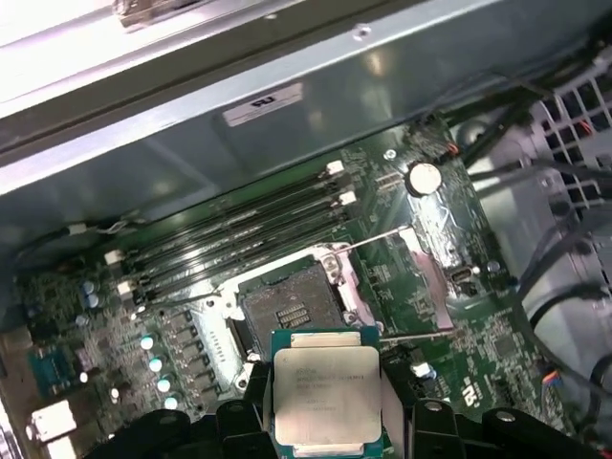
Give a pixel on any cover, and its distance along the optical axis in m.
432,279, 0.249 metres
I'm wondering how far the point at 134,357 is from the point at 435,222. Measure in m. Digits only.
0.216
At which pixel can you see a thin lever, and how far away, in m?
368,241, 0.250 metres
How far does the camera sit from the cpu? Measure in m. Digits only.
0.151
